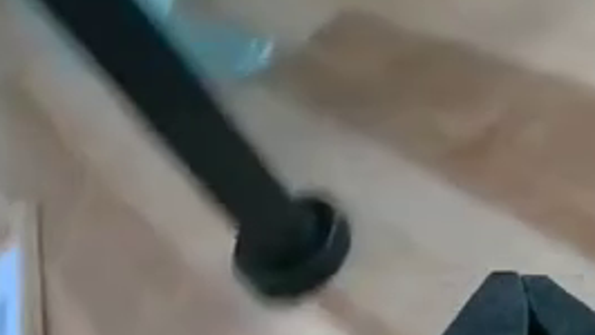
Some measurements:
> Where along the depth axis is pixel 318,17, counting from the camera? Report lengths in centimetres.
approximately 28.3 cm
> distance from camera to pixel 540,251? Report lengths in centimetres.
approximately 15.3 cm
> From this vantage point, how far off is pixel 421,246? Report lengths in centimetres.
approximately 17.3 cm
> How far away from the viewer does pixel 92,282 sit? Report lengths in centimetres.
approximately 23.3 cm
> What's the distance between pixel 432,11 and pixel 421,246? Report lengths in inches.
approximately 4.1 in
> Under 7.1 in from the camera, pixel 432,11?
no
